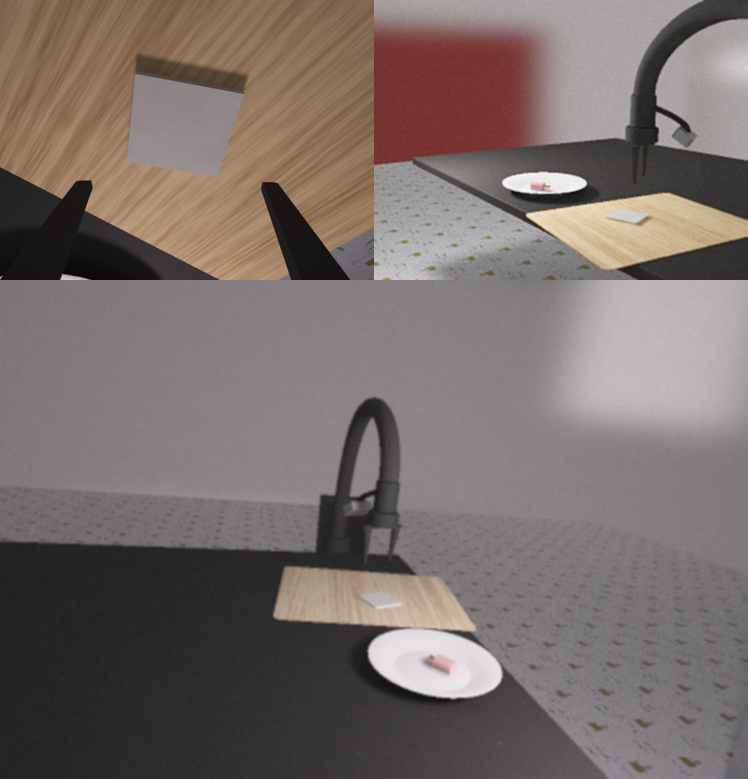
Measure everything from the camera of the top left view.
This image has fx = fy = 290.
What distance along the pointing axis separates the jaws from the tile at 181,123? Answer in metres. about 0.088 metres
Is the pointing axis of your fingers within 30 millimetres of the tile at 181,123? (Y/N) Y
